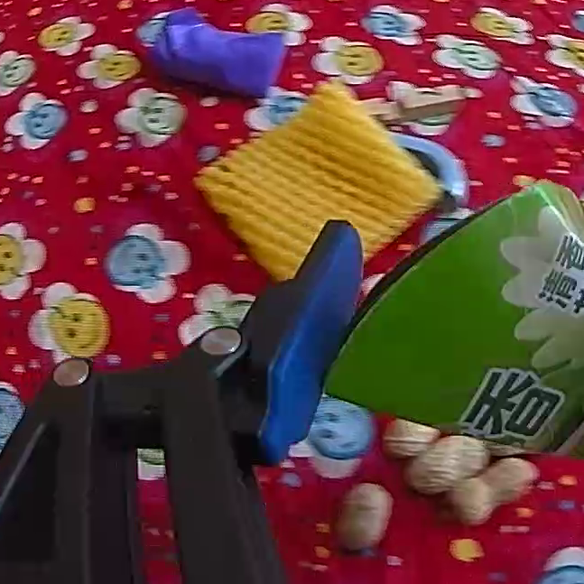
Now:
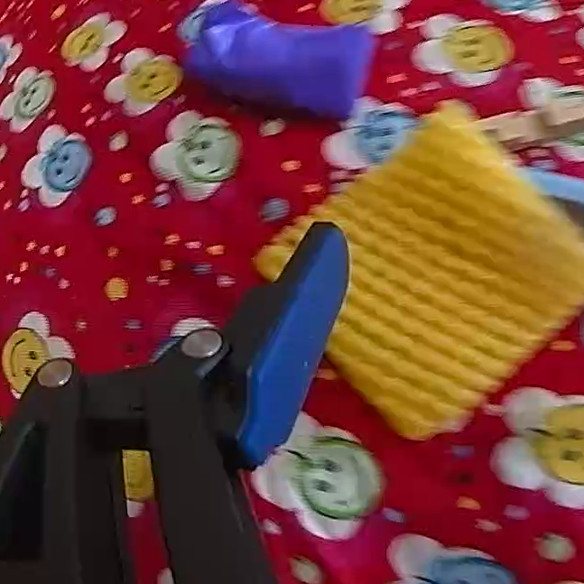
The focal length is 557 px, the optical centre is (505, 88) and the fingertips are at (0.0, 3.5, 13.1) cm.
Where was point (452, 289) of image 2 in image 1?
[329, 197]
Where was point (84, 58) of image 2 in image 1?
[59, 47]
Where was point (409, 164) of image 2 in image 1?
[304, 121]
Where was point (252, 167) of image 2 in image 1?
[193, 126]
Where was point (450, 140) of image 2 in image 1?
[335, 107]
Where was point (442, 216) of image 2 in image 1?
[325, 153]
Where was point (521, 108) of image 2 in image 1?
[386, 98]
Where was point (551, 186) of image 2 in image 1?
[403, 141]
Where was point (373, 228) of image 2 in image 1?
[277, 159]
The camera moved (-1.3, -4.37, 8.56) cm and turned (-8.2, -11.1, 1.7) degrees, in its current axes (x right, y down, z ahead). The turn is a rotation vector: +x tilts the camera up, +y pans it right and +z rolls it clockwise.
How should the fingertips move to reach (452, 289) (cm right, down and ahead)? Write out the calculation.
Match in image 1: (329, 197)
Lens distortion: small
With the camera's turn undone = (329, 197) rotated by (8.2, 11.1, -1.7) degrees = (446, 116)
Parallax in y = 116 - 289 = -173 px
Pixels from centre = 116 - 88 = 28 px
Depth = (focal length · move down - pixels from centre · move ahead) / parallax = (557 · (-4.37) - 28 · 8.56) / (-173) = (-2434.09 - 239.68) / (-173) = -2673.77 / (-173) = 15.5 cm
Right of the camera ≈ -1.5 cm
Down from the camera ≈ 5.9 cm
Offset = (right, down, depth) - fingertips = (-1.5, 5.9, 15.5) - (0.0, 3.5, 13.1) = (-1.5, 2.4, 2.4) cm
Between the fingers? no
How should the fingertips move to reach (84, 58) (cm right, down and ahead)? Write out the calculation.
Match in image 1: (59, 47)
Lens distortion: too large to triangulate
Estimated depth ≈ 21.7 cm
Right of the camera ≈ -20.8 cm
Down from the camera ≈ -1.5 cm
Offset = (right, down, depth) - fingertips = (-20.8, -1.5, 21.7) - (0.0, 3.5, 13.1) = (-20.8, -5.0, 8.6) cm
Between the fingers? no
